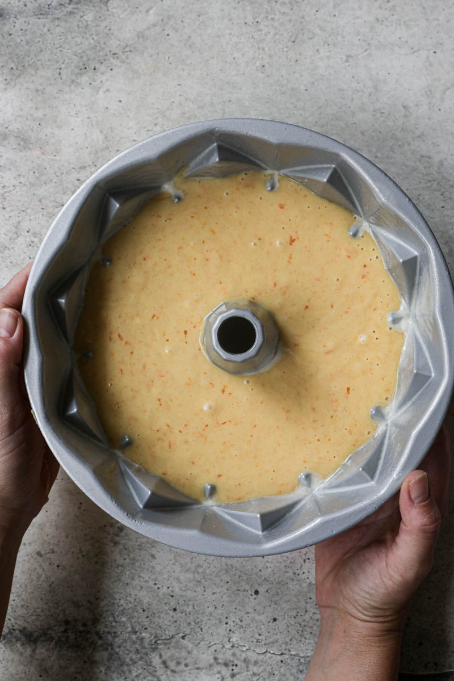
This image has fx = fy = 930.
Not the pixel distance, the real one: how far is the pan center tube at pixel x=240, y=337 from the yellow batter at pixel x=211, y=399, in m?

Approximately 0.044 meters.

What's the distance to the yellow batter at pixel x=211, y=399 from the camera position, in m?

Approximately 0.592 meters.

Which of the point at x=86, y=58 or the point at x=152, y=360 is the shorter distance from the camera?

The point at x=152, y=360.

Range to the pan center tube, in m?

Approximately 0.600 meters.

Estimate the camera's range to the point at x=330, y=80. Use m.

Approximately 0.686 meters.

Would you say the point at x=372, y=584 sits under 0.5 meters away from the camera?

No.

